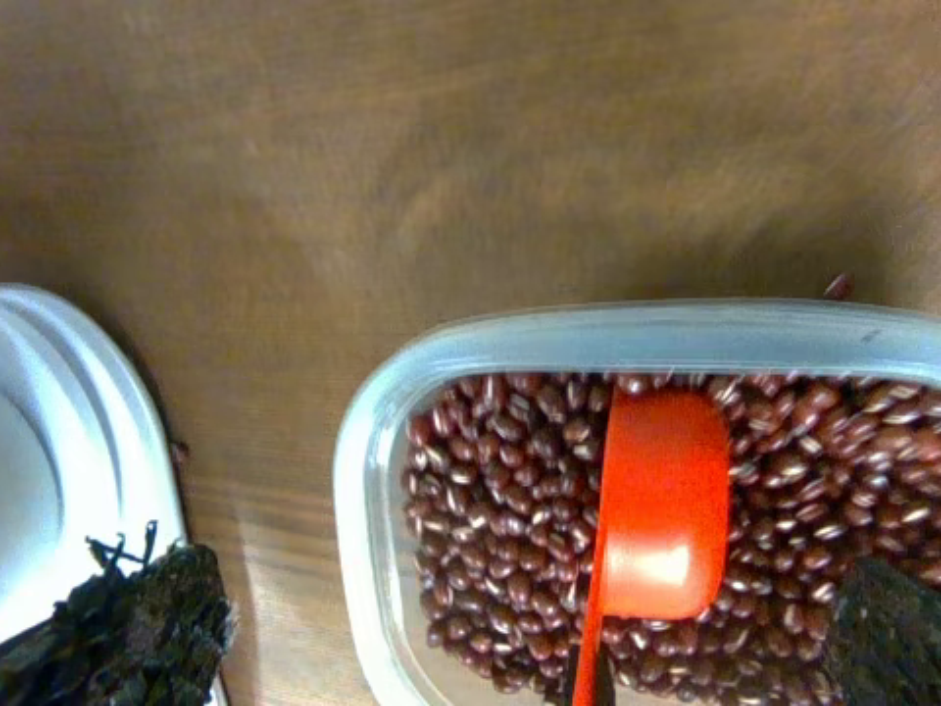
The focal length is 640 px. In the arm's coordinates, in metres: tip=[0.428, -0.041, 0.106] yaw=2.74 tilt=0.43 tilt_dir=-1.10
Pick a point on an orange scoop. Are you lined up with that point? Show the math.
Orange scoop: at (661, 548)
Where the gripper would land: (600, 490)
Error right in the picture ≈ 0.013 m
Error up in the picture ≈ -0.011 m
Picture right, in the arm's axes = (cos(yaw), sin(yaw)) = (cos(2.74), sin(2.74)) = (-0.920, 0.391)
Picture up, in the arm's axes = (-sin(yaw), cos(yaw)) = (-0.391, -0.920)
Move = error right * picture right + error up * picture up = 0.013 * (-0.920, 0.391) + (-0.011) * (-0.391, -0.920) = (-0.008, 0.015) m
Target = tip + move = (0.428, -0.041) + (-0.008, 0.015) = (0.420, -0.026) m
Length of the move = sqrt((-0.008)^2 + 0.015^2) = 0.017 m
Lined up (within 0.02 m)? 0.017 < 0.02, so yes
